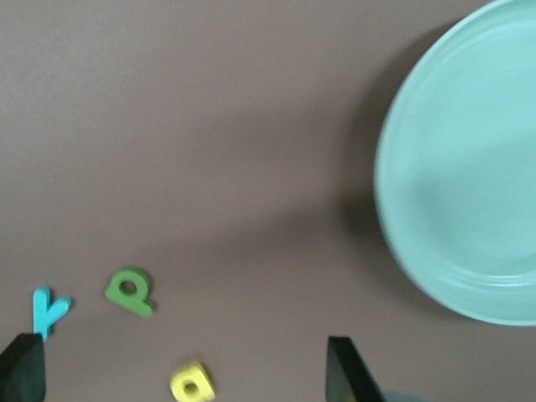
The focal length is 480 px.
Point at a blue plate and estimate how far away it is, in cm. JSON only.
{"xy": [495, 159], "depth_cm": 29.0}
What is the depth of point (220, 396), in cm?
32.4
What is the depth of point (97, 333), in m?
0.314
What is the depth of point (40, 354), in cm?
14.8
